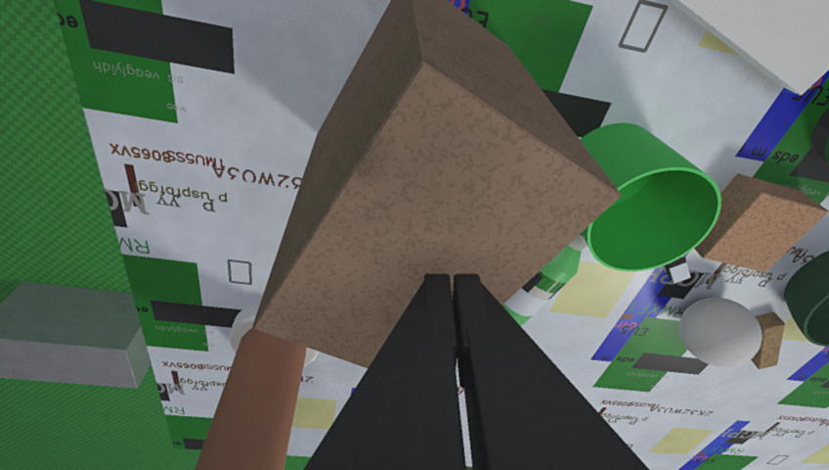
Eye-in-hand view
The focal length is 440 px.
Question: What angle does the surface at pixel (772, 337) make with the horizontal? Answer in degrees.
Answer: roughly 0 deg

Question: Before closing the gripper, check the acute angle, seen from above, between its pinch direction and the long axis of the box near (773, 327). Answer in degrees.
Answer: roughly 68 deg

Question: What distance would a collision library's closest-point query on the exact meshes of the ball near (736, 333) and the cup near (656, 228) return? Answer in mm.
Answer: roughly 145 mm

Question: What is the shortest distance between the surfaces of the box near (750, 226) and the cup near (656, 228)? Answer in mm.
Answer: roughly 66 mm

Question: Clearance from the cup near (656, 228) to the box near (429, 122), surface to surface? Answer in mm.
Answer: roughly 87 mm

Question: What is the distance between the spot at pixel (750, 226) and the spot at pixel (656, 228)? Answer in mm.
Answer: roughly 90 mm

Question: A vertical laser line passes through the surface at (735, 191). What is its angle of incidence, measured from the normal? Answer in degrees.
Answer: roughly 90 deg

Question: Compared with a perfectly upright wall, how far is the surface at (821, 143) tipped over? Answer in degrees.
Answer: roughly 5 deg

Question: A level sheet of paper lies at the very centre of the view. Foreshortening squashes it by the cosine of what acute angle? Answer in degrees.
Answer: roughly 38 deg

